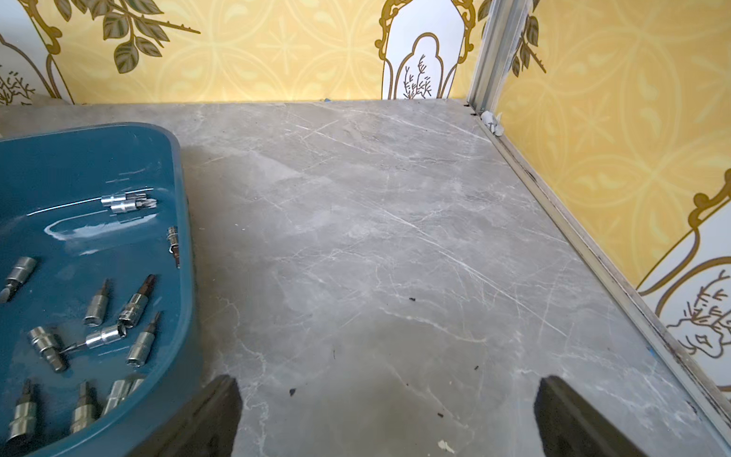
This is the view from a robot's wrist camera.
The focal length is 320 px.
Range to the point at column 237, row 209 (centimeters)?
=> 31.5 centimeters
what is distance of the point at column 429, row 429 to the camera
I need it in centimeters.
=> 20.3 centimeters
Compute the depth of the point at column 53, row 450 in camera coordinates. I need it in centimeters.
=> 13.5 centimeters
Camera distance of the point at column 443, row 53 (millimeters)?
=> 501 millimeters
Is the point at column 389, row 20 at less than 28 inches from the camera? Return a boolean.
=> True
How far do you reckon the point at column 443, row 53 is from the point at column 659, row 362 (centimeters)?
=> 46.0 centimeters
